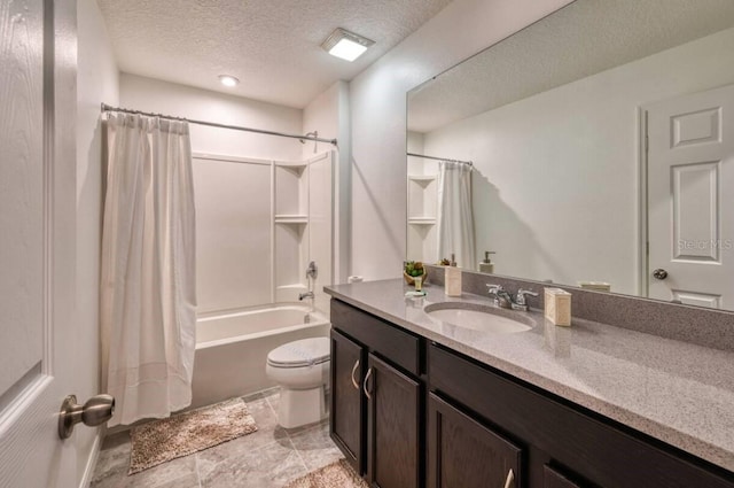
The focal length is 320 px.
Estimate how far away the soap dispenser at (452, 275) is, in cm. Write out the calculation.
Endpoints: (453, 254), (453, 296)
Physical size ~ 21.2 cm
Size in the image = 296 - 254 = 42 px
Distance = focal length * physical size / size in the image = 320 * 21.2 / 42 = 161.5 cm
